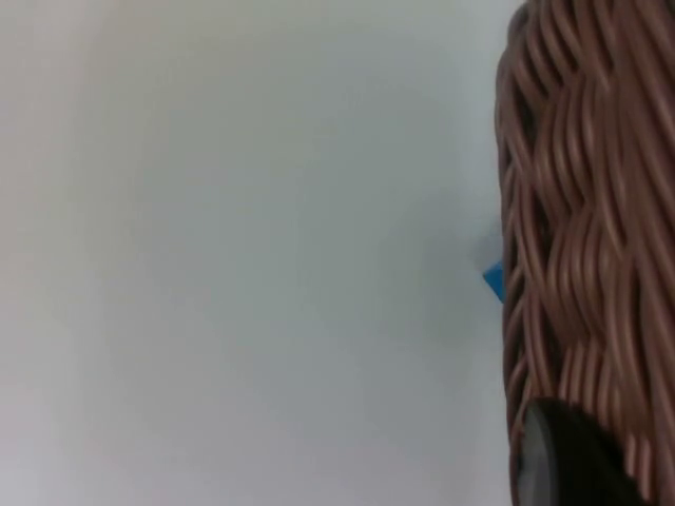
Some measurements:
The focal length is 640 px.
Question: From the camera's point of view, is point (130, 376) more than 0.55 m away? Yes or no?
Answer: No.

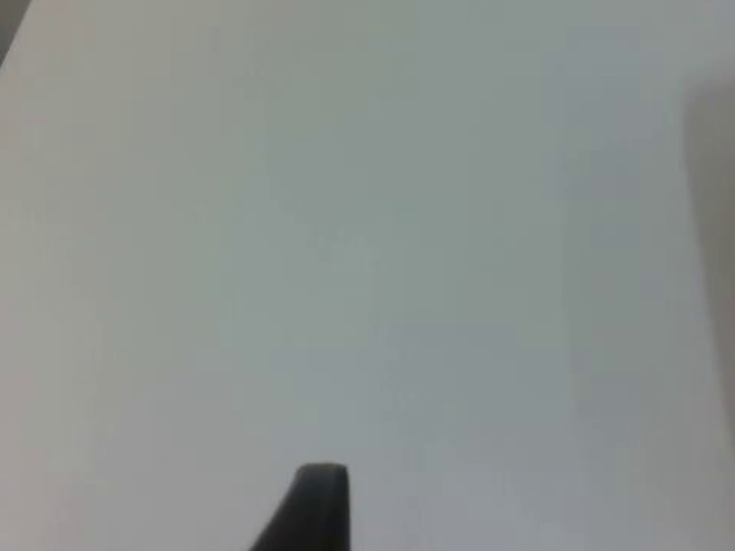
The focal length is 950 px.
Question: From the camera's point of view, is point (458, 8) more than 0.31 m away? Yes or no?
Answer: Yes.

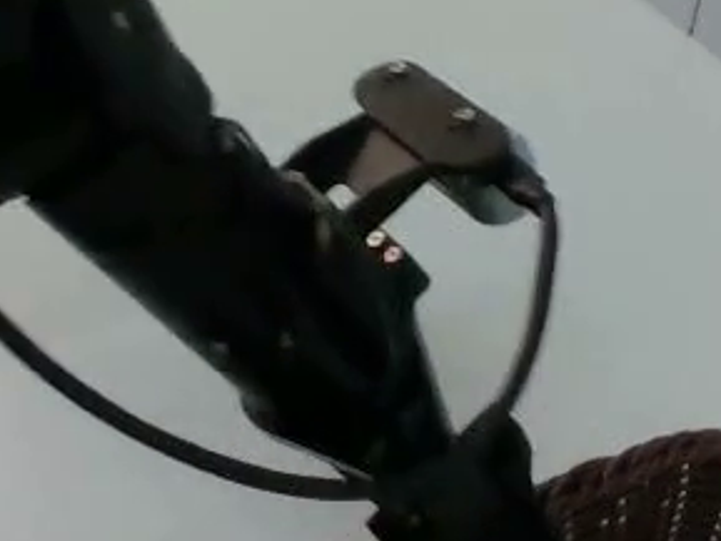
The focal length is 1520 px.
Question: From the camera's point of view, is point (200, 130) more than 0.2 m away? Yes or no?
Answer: Yes.

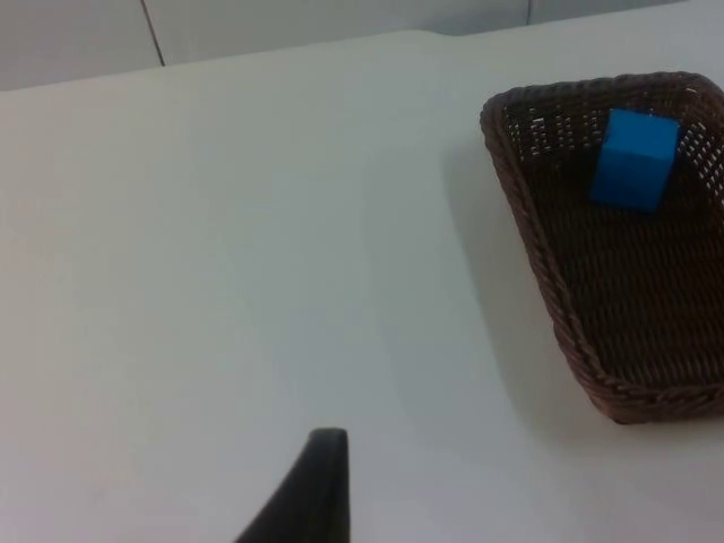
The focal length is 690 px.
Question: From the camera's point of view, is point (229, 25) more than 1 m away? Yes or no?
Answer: No.

